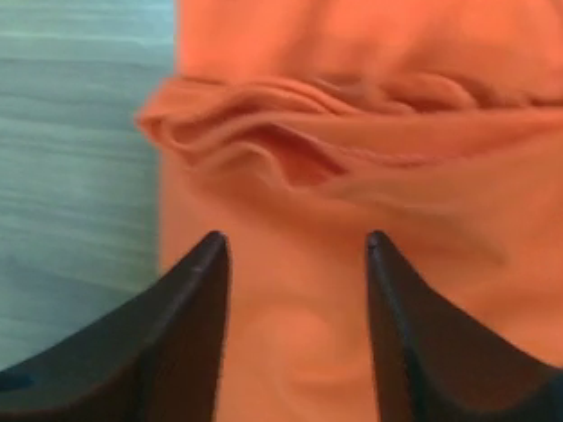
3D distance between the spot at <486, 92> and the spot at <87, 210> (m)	0.141
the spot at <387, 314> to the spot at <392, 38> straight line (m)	0.105
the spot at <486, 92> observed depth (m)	0.176
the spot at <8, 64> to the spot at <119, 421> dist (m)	0.204
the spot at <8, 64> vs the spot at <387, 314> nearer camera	spot at <387, 314>
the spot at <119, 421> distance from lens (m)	0.070
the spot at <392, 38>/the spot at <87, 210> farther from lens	spot at <87, 210>
